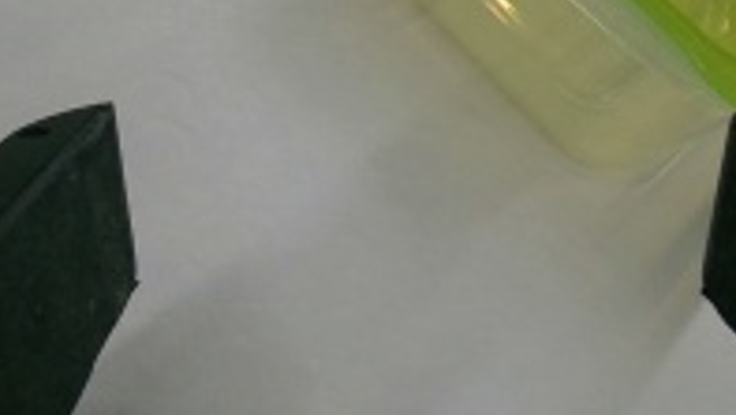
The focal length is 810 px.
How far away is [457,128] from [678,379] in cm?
6.7

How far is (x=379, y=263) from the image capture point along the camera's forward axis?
152 millimetres

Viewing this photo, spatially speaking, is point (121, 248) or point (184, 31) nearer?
point (121, 248)

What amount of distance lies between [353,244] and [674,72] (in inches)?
2.57

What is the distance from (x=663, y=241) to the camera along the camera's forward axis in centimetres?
17.8

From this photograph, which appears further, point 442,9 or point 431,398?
point 442,9

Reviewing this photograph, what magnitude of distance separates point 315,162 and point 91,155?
7.2cm

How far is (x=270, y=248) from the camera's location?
146mm

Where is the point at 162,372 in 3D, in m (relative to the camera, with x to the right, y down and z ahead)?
(-0.032, 0.026, 0.129)

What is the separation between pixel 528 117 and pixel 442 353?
2.48 inches

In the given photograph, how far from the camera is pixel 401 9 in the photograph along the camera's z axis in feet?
0.618

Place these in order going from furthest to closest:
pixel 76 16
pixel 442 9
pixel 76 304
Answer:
pixel 442 9 > pixel 76 16 > pixel 76 304

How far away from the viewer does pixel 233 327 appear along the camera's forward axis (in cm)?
13.6

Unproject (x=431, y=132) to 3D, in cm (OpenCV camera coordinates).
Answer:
(1.3, -1.6, 17.2)

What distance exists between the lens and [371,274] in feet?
0.492

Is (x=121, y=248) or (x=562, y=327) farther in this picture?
(x=562, y=327)

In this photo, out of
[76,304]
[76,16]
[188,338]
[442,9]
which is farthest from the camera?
[442,9]

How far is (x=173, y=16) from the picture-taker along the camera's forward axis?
0.166 meters

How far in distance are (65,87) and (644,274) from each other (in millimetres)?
122

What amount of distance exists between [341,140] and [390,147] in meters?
0.010

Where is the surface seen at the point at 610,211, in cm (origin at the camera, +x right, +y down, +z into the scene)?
(5.3, 0.1, 17.7)

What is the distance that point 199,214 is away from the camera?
145 millimetres

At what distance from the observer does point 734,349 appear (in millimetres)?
169
